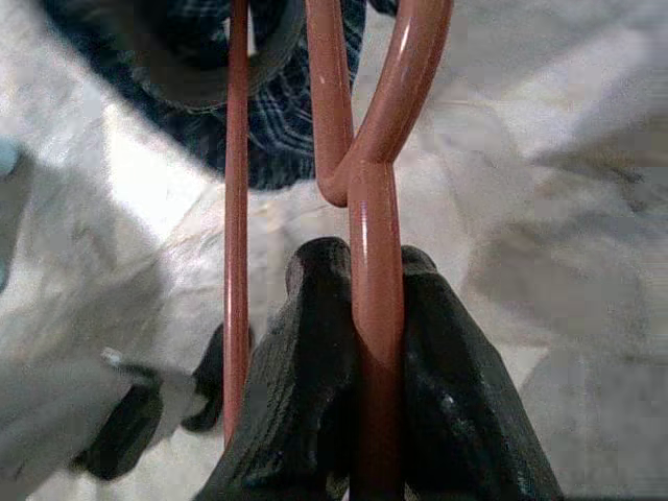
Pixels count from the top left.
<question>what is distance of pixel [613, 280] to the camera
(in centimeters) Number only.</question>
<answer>64.6</answer>
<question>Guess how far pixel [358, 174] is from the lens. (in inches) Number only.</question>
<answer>2.7</answer>
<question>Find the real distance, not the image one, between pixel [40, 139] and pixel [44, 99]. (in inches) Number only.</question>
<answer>3.6</answer>
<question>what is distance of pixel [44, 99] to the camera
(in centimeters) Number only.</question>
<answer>90.7</answer>
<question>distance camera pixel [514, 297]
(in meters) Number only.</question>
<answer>0.664</answer>
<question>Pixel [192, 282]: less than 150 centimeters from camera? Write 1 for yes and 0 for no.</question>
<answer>1</answer>
